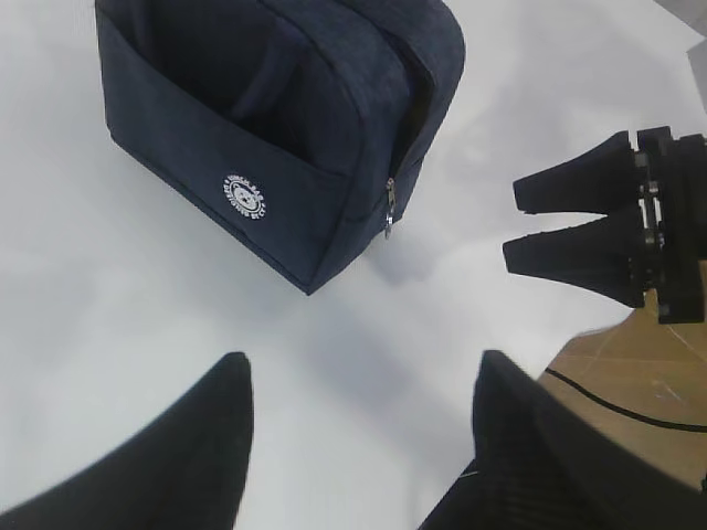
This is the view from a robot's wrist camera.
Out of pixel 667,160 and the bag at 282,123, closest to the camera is pixel 667,160.
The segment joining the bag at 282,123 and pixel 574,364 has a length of 29.2 centimetres.
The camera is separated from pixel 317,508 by 34.8 centimetres.
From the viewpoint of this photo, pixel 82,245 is 40.2 centimetres away.
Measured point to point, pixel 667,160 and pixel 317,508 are 28.2 centimetres apart.
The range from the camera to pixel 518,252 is 28.4 centimetres.
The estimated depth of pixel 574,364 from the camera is 42.5 centimetres.
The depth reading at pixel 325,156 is 30.3 centimetres.
